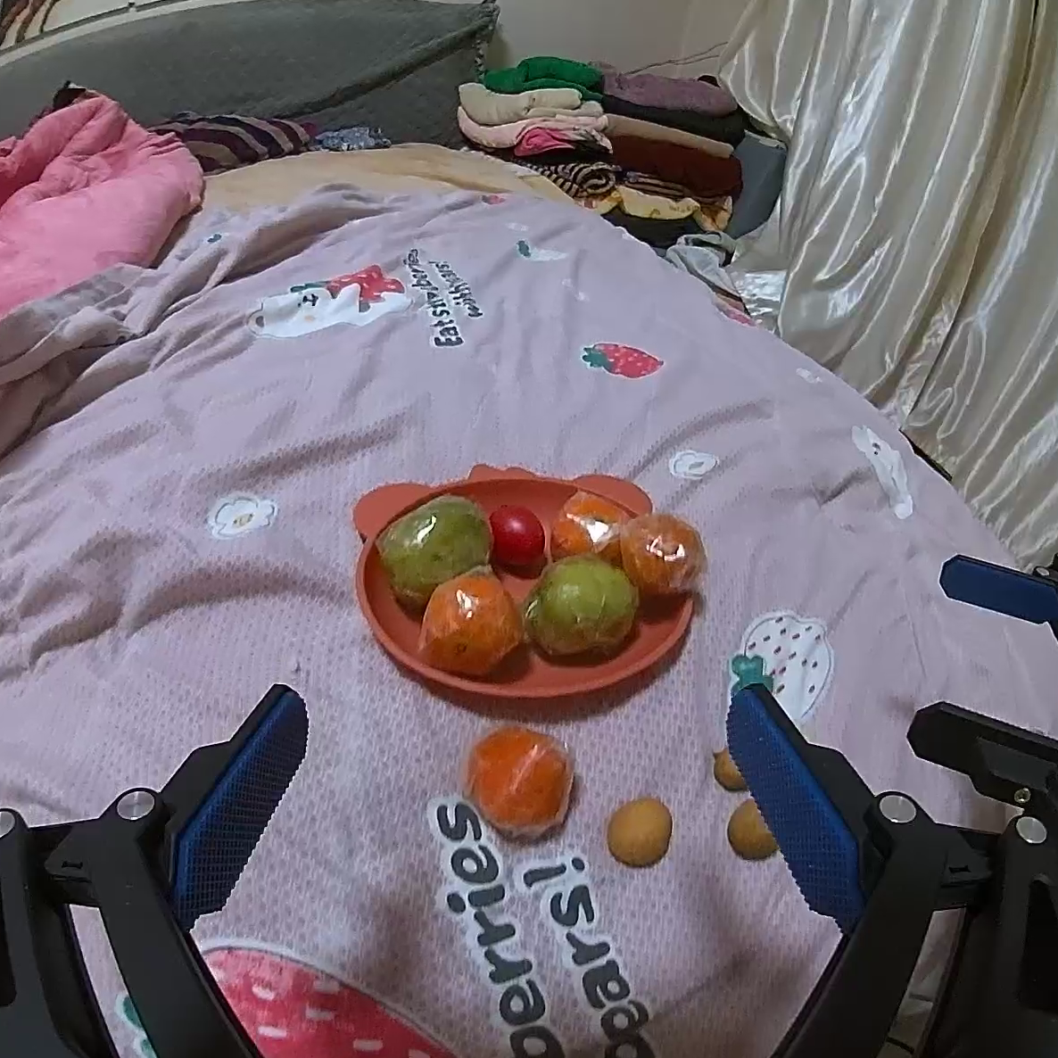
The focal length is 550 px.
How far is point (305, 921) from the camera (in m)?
0.143
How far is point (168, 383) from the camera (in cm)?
31.4
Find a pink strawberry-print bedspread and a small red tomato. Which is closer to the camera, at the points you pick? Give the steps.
Pink strawberry-print bedspread: at (70, 557), depth: about 19.4 cm
Small red tomato: at (517, 537), depth: about 26.9 cm
Compare the depths: 19.4 < 26.9
Closer to the camera: pink strawberry-print bedspread
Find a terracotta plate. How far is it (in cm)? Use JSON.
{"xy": [400, 632], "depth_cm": 22.8}
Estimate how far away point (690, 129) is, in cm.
137.9
